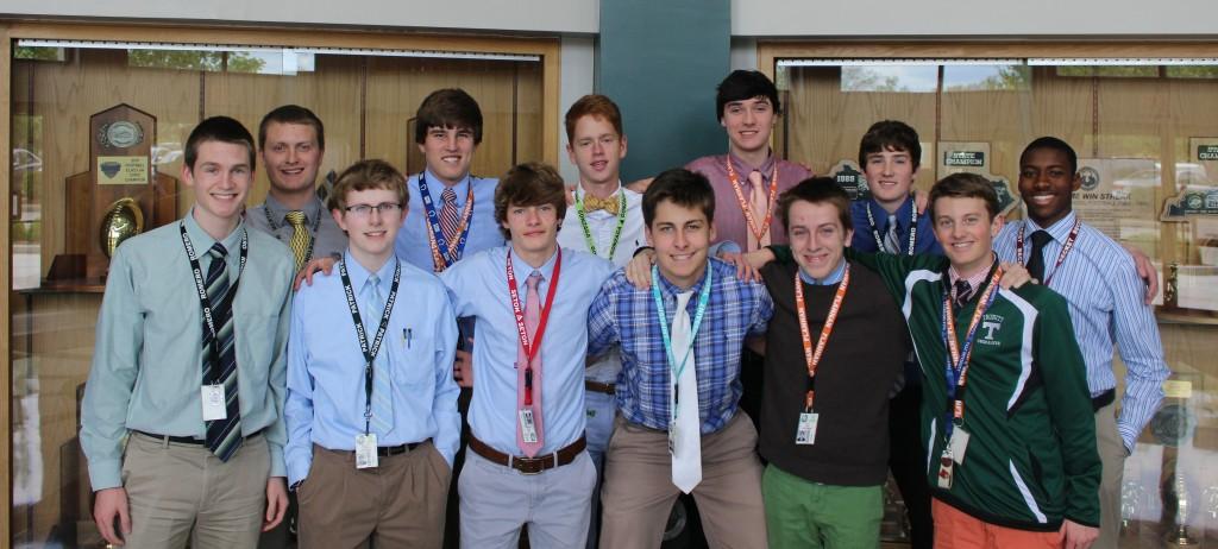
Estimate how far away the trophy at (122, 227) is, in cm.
429.3
